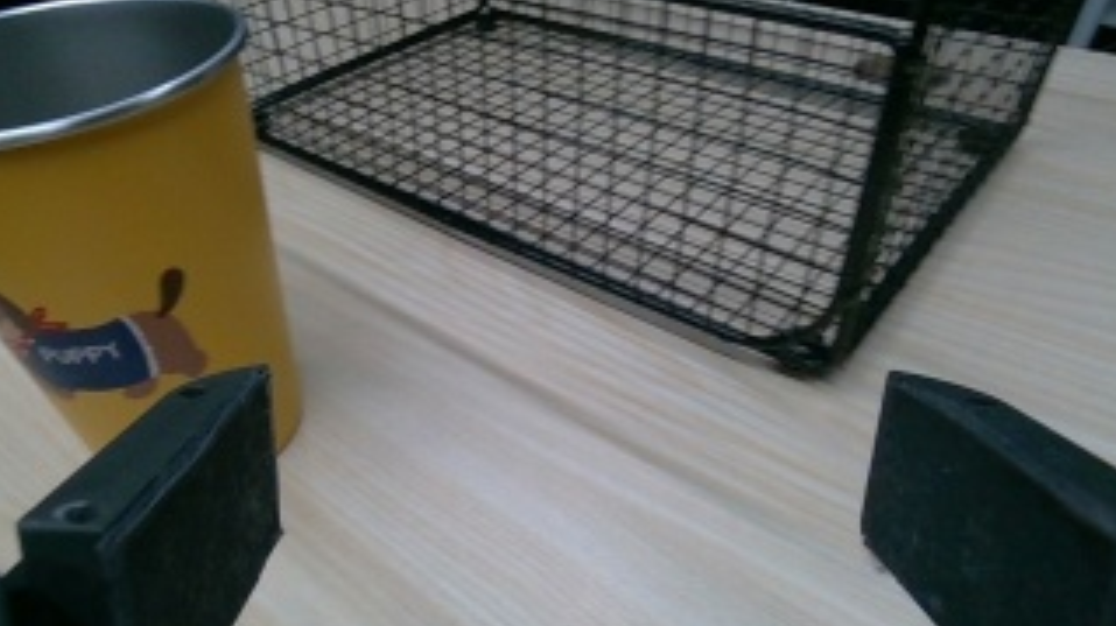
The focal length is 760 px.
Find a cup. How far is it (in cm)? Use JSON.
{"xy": [75, 194], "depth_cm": 14.1}
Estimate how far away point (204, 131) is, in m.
0.154
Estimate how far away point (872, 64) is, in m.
0.399
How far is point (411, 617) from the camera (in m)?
0.181
